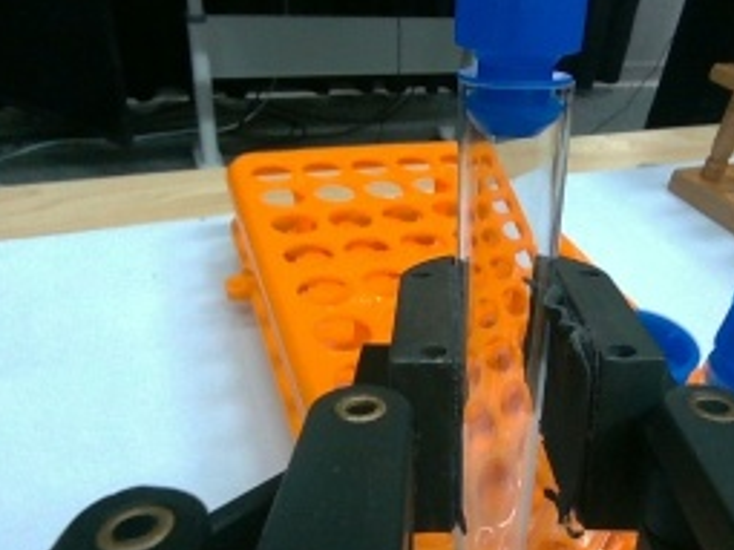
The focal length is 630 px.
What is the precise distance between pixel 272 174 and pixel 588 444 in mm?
237

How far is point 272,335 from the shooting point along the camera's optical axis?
231 mm

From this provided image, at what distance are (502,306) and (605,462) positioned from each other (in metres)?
0.023

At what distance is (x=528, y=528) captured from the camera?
0.303 ft

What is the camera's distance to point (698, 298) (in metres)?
0.307

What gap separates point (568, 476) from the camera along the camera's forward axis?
0.080m

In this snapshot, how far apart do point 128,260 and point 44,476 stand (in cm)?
12.2

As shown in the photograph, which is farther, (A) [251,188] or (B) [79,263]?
(B) [79,263]

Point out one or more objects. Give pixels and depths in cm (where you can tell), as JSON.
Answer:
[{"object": "orange tube rack", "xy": [320, 234], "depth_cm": 24.5}, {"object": "clear test tube", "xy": [505, 303]}]

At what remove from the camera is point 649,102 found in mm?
2537

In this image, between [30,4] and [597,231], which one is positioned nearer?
[597,231]

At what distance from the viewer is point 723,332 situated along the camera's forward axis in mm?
103

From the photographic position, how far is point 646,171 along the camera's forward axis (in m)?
0.432

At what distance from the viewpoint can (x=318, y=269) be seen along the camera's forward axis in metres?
0.225

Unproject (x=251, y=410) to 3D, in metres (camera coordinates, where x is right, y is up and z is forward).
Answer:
(-0.041, -0.050, 0.235)

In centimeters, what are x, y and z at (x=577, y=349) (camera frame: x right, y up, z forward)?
(2.6, -0.9, 7.4)

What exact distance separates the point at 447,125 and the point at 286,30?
71.4 cm
